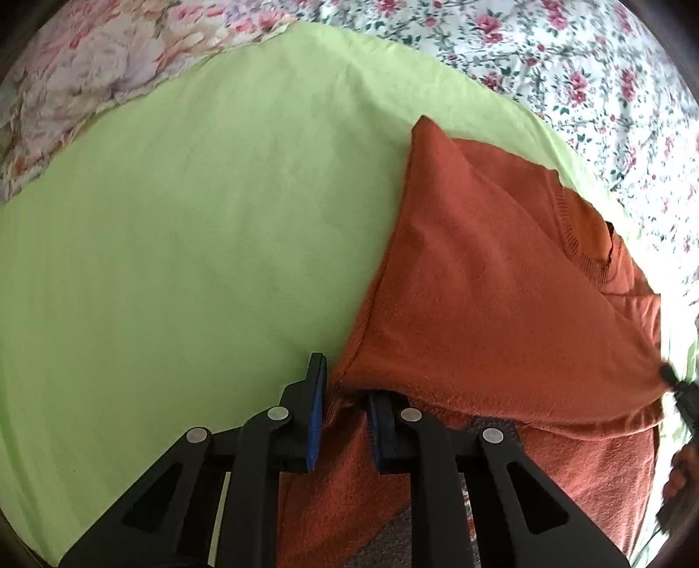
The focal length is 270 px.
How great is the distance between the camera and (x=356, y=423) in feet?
0.344

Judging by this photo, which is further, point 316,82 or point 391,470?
point 316,82

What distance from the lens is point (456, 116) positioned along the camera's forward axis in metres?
0.222

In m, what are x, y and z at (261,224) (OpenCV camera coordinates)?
(-0.050, -0.042, 0.153)

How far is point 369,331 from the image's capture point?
0.126 metres

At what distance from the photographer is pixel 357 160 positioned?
185 mm

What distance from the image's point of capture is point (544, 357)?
0.439ft

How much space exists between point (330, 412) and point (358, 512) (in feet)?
0.173

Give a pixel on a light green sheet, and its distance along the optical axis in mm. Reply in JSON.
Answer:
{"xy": [197, 219], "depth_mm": 146}

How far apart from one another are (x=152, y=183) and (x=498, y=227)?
0.248 meters

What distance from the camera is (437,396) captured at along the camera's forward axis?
0.109m

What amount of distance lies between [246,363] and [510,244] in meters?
0.180

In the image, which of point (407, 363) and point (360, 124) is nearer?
point (407, 363)

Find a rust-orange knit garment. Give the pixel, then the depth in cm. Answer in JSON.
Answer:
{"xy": [494, 284], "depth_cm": 14.4}

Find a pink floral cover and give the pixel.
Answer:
(88, 79)

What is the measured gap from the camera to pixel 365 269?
154 mm

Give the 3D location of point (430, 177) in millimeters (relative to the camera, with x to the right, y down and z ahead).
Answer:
(55, -75, 156)

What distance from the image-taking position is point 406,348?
0.123 meters

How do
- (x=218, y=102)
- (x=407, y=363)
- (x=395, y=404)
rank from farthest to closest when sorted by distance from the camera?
(x=218, y=102)
(x=407, y=363)
(x=395, y=404)

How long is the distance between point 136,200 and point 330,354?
6.70 inches
